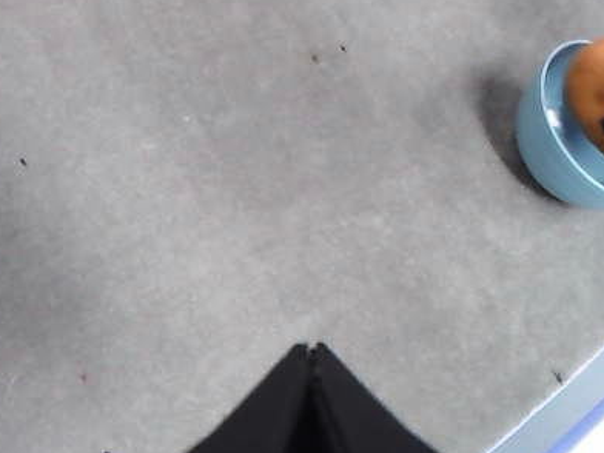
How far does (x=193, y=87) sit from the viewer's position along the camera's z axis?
401 mm

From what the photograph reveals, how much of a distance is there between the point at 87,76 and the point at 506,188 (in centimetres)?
27.5

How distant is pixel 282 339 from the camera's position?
369 millimetres

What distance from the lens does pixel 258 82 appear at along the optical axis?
1.379 feet

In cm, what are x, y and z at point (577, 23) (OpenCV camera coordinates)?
(22.2, -16.4, 56.5)

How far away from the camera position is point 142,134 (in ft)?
1.241

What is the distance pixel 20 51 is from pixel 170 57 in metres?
0.079

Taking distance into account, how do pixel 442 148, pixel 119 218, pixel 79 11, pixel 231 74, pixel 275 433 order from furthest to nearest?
1. pixel 442 148
2. pixel 231 74
3. pixel 79 11
4. pixel 119 218
5. pixel 275 433

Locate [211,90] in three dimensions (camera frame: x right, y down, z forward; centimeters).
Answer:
(-5.2, -7.9, 40.5)

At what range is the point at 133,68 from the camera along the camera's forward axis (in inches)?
15.35

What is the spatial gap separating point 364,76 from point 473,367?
0.643 feet

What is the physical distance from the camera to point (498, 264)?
44.5cm

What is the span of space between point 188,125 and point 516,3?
0.300 m

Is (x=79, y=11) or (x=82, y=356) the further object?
(x=79, y=11)

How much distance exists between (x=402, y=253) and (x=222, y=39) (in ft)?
0.552

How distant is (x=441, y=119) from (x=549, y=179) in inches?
3.16

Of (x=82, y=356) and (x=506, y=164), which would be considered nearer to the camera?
(x=82, y=356)

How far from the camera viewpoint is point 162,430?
1.078ft

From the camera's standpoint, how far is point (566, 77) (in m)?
0.449

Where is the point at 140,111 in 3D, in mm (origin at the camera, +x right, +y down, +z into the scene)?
(-88, -63, 382)

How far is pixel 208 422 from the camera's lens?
1.110 ft

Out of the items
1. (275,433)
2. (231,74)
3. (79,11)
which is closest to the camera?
(275,433)

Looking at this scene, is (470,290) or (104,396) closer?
(104,396)
